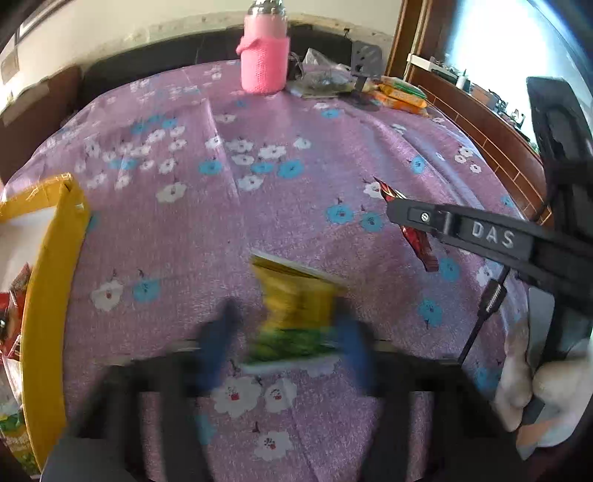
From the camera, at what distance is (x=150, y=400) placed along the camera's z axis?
8.6cm

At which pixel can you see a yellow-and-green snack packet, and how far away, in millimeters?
[297,312], 108 millimeters

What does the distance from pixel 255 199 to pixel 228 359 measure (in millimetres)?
118

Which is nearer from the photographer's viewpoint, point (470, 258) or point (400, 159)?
point (470, 258)

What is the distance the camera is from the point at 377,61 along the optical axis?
0.928ft

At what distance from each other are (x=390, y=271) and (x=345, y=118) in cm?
22.9

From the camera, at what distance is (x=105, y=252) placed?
133mm

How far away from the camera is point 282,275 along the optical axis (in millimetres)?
112

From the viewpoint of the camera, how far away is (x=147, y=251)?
139 mm

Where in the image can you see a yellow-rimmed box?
(56,278)

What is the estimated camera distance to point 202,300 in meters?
0.126

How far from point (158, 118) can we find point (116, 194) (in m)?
0.136

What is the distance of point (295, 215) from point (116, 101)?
0.511 meters

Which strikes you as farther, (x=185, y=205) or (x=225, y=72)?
(x=225, y=72)

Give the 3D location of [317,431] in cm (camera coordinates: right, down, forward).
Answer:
(1.6, 9.8, 8.8)

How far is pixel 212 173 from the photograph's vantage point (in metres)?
0.188

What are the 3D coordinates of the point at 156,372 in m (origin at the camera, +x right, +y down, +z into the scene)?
(-0.046, 0.046, 0.062)

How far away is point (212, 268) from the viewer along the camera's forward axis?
13.9cm

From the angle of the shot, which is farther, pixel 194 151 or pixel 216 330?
pixel 194 151

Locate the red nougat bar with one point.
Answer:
(423, 248)
